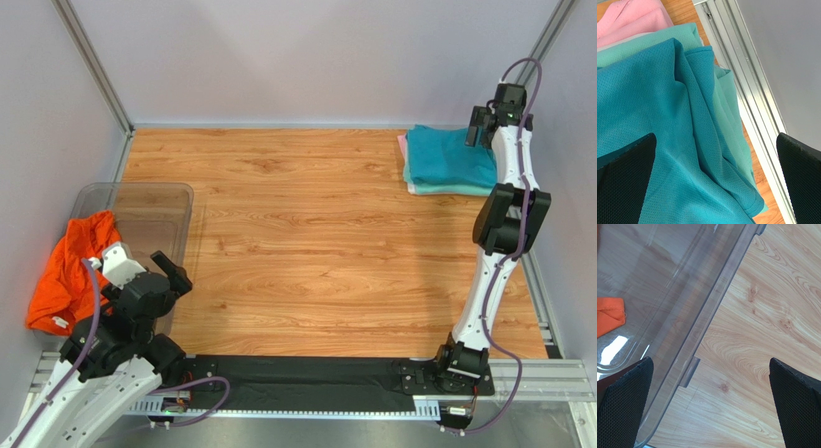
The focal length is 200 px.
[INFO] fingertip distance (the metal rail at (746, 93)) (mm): 161
